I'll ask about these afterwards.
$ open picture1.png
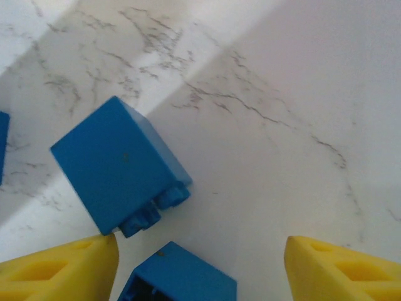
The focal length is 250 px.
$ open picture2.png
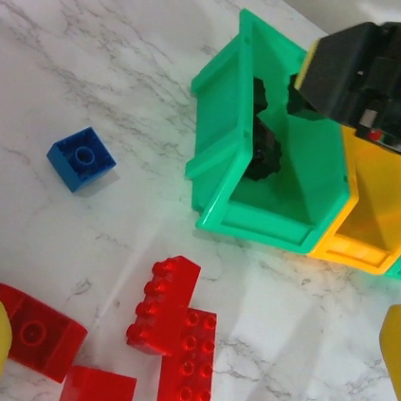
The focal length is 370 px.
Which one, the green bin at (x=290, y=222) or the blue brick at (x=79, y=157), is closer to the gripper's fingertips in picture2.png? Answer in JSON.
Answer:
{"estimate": "blue brick"}
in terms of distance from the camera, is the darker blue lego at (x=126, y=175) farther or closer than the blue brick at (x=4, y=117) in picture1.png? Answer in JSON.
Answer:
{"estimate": "closer"}
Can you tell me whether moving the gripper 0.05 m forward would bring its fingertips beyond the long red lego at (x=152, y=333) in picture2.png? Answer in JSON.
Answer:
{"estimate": false}
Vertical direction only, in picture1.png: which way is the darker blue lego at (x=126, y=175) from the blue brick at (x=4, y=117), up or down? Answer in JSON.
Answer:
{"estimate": "down"}
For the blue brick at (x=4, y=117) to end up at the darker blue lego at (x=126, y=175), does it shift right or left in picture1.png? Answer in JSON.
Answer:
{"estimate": "right"}
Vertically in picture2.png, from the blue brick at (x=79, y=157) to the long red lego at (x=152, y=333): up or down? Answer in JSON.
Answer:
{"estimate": "down"}
